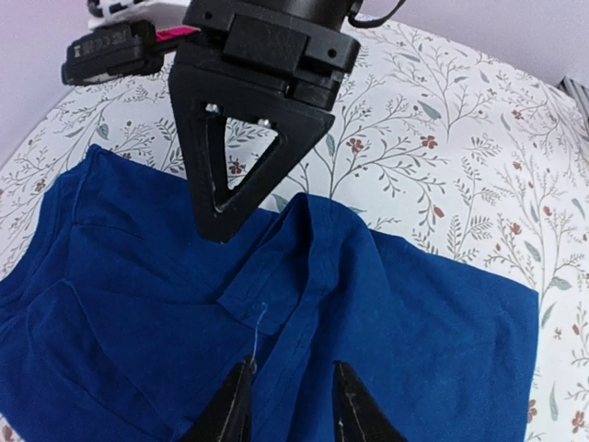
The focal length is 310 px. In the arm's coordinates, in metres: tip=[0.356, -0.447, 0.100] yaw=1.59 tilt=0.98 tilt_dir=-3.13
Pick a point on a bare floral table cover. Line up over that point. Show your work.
Bare floral table cover: pixel (456, 154)
Going straight down, the gripper lands at: (292, 379)
Gap right in the image ≈ 0.159 m
Gap up in the image ≈ 0.186 m
Image right, in the arm's axes = (cos(yaw), sin(yaw)) = (cos(1.59), sin(1.59)) = (-0.019, 1.000)
Image up, in the arm's axes = (-sin(yaw), cos(yaw)) = (-1.000, -0.019)
Move = gap right × image right + gap up × image up = 0.159 × (-0.019, 1.000) + 0.186 × (-1.000, -0.019) = (-0.189, 0.155) m
Target = tip + move = (0.356, -0.447) + (-0.189, 0.155) = (0.167, -0.292) m
Length of the move = √((-0.189)² + 0.155²) = 0.244 m
Already lined up (within 0.02 m)? 0.244 ≥ 0.02, so no
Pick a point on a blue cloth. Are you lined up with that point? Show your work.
Blue cloth: pixel (130, 315)
Going straight down, the gripper lands at: (292, 379)
Gap right in the image ≈ -0.101 m
Gap up in the image ≈ 0.032 m
Image right, in the arm's axes = (cos(yaw), sin(yaw)) = (cos(1.59), sin(1.59)) = (-0.019, 1.000)
Image up, in the arm's axes = (-sin(yaw), cos(yaw)) = (-1.000, -0.019)
Move = gap right × image right + gap up × image up = -0.101 × (-0.019, 1.000) + 0.032 × (-1.000, -0.019) = (-0.030, -0.102) m
Target = tip + move = (0.356, -0.447) + (-0.030, -0.102) = (0.326, -0.549) m
Length of the move = √((-0.030)² + (-0.102)²) = 0.106 m
Lined up (within 0.02 m)? 0.106 ≥ 0.02, so no
